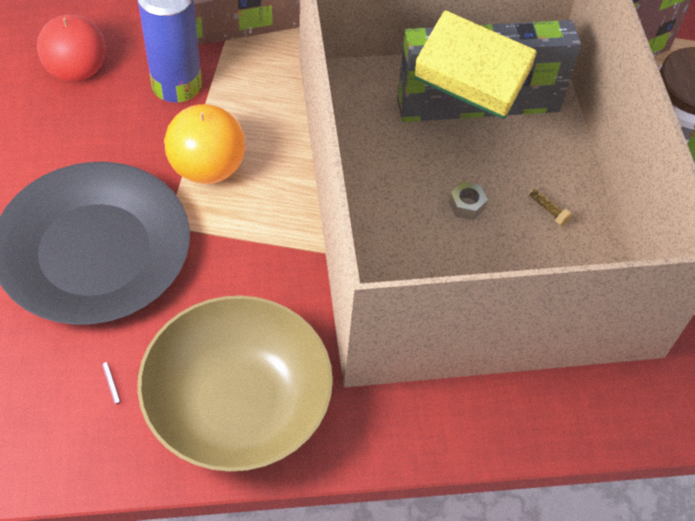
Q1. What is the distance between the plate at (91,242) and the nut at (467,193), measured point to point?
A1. about 37.2 cm

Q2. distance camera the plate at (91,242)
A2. about 99.2 cm

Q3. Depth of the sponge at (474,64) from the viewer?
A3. about 97.4 cm

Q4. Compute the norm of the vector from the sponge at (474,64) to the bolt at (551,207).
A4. about 16.5 cm

